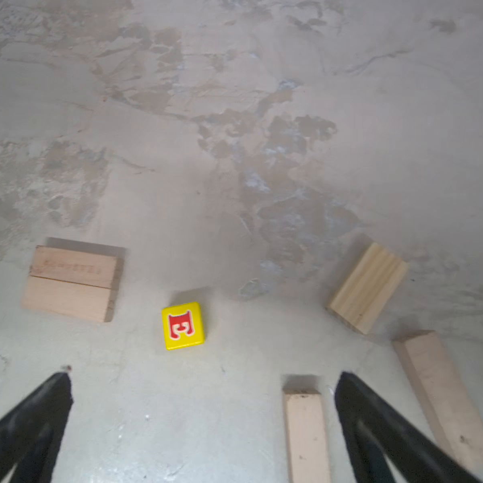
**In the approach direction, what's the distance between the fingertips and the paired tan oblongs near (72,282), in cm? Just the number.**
12.5

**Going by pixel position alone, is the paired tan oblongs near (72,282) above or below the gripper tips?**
above

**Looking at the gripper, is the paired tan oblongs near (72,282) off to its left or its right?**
left

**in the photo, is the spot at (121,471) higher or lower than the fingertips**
lower

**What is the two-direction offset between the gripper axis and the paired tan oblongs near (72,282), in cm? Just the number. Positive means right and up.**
(-10.6, -4.5)

